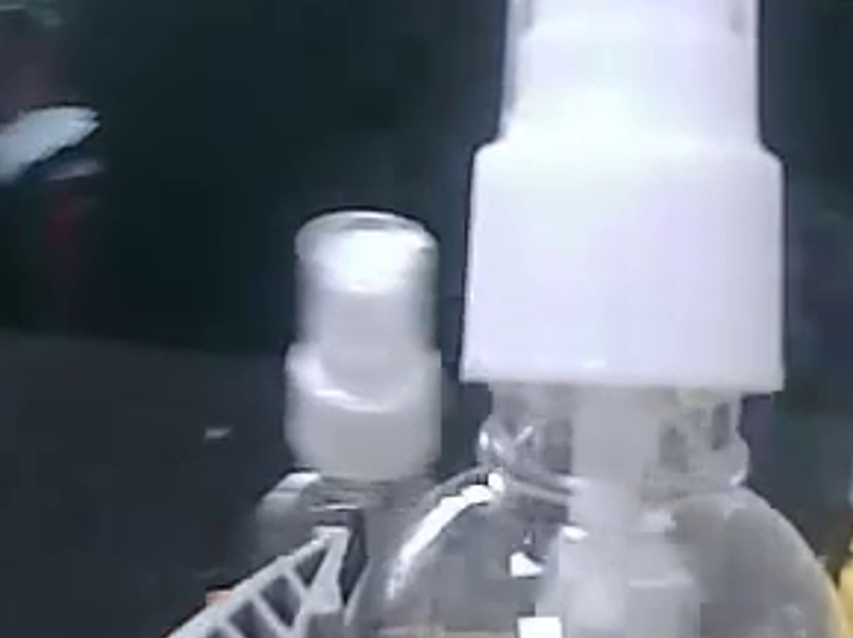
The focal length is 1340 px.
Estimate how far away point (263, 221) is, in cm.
71.7
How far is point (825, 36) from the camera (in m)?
1.574
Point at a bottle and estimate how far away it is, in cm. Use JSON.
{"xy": [592, 601], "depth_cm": 10.3}
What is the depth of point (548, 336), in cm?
10.3
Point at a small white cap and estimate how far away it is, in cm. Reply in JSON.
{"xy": [363, 366], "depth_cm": 22.7}
